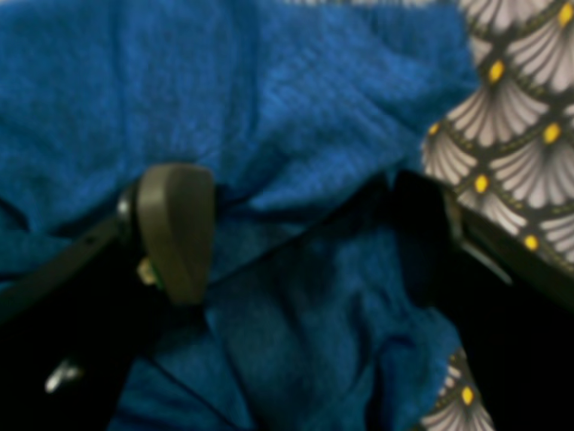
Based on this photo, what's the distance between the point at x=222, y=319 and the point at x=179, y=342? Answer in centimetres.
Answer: 1.5 centimetres
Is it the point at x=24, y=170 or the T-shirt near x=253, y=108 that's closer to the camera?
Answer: the T-shirt near x=253, y=108
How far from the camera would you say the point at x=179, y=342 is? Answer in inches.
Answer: 4.0 inches
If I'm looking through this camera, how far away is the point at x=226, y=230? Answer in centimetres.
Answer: 10.0 centimetres
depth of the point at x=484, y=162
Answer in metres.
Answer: 0.117 metres
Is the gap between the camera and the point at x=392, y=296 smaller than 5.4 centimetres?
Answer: no
